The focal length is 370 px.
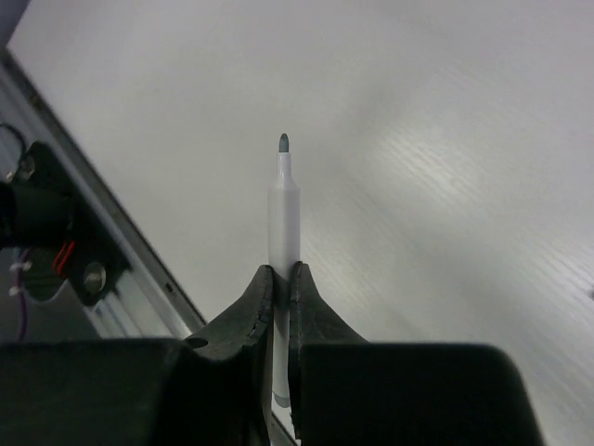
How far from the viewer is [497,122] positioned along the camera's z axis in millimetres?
227

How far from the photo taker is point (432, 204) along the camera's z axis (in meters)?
0.24

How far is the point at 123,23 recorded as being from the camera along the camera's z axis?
371 millimetres

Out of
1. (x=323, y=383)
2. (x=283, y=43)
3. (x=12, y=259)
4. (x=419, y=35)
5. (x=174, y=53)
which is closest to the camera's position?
(x=323, y=383)

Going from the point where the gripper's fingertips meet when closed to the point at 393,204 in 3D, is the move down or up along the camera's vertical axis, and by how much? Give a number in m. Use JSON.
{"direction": "up", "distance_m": 0.033}

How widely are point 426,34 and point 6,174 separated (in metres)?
0.48

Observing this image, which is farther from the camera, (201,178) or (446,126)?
(201,178)

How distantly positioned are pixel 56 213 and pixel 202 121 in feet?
0.57

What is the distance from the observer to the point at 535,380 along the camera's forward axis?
0.21m

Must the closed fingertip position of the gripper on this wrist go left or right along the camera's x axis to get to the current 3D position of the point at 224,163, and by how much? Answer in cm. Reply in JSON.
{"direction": "left", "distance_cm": 5.8}

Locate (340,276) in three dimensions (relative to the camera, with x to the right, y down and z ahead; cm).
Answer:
(3.0, 3.6, 26.3)

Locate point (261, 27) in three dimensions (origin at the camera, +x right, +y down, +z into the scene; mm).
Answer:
(-31, -164, 302)

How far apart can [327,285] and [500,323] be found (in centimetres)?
11.3

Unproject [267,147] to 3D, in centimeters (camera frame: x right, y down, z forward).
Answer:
(-2.5, -6.2, 29.3)

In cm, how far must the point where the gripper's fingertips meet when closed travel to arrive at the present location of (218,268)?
17.0

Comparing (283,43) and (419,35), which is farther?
(283,43)

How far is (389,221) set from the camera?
25.1 cm

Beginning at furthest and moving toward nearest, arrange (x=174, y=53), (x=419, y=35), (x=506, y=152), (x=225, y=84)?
(x=174, y=53) → (x=225, y=84) → (x=419, y=35) → (x=506, y=152)

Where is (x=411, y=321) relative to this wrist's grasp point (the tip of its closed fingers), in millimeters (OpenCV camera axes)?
(80, 44, 93)

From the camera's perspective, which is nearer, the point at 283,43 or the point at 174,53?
the point at 283,43

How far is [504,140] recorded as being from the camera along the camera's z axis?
0.23 metres

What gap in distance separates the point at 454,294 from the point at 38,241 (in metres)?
0.37

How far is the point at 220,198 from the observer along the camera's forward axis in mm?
309

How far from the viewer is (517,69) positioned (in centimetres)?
22.4

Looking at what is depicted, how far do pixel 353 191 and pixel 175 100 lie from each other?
192 millimetres

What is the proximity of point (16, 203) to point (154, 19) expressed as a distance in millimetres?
214

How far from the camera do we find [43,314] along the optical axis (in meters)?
0.40
